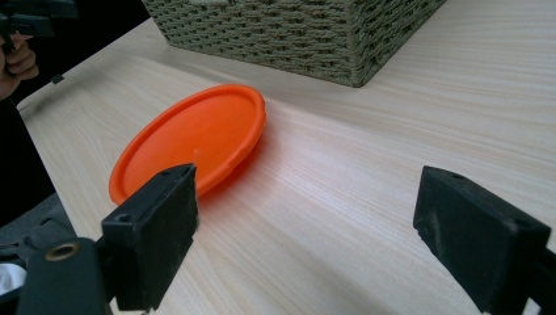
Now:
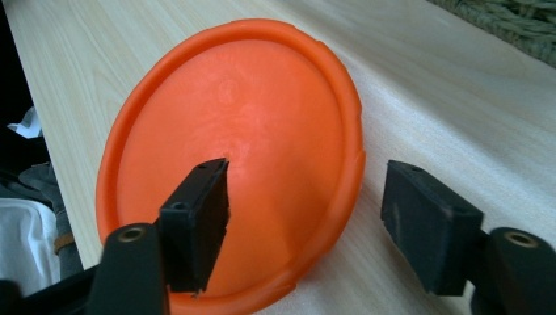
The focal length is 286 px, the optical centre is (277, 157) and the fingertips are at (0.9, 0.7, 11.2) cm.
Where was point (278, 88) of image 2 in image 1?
[231, 115]
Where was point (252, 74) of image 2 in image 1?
[216, 112]
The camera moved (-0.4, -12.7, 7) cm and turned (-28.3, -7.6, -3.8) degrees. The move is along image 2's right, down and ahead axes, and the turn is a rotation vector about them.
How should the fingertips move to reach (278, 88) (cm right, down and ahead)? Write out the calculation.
Match in image 1: (231, 115)
Lens distortion: small
Without the rotation = (231, 115) rotated by (28.3, 7.6, 3.8) degrees = (273, -57)
Parallax in y = -57 - 88 = -145 px
Pixels from centre = -57 - 157 = -214 px
Depth = (focal length × move down - pixels from centre × move ahead) / parallax = (286 × (-12.7) - (-214) × 7) / (-145) = (-3632.2 - (-1498)) / (-145) = -2134.2 / (-145) = 14.7 cm
Right of the camera = (x - centre x) × depth / focal length = (278 - 277) × 14.7 / 286 = 0.1 cm
Down from the camera = (y - centre y) × depth / focal length = (88 - 157) × 14.7 / 286 = -3.5 cm
From the fingertips = (right, down, depth) - fingertips = (0.1, -3.5, 14.7) - (0.9, 0.7, 11.2) = (-0.8, -4.2, 3.5) cm
Would the fingertips close on that exact spot? no
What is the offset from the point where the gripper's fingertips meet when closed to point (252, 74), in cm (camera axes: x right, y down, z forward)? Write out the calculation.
Match in image 1: (216, 112)
Lens distortion: small
Without the rotation = (216, 112) rotated by (28.3, 7.6, 3.8) degrees = (255, -61)
Parallax in y = -61 - 74 = -135 px
Pixels from centre = -61 - 157 = -218 px
Depth = (focal length × move down - pixels from centre × move ahead) / parallax = (286 × (-12.7) - (-218) × 7) / (-135) = (-3632.2 - (-1526)) / (-135) = -2106.2 / (-135) = 15.6 cm
Right of the camera = (x - centre x) × depth / focal length = (252 - 277) × 15.6 / 286 = -1.4 cm
Down from the camera = (y - centre y) × depth / focal length = (74 - 157) × 15.6 / 286 = -4.5 cm
From the fingertips = (right, down, depth) - fingertips = (-1.4, -4.5, 15.6) - (0.9, 0.7, 11.2) = (-2.3, -5.2, 4.4) cm
Would the fingertips close on that exact spot? no
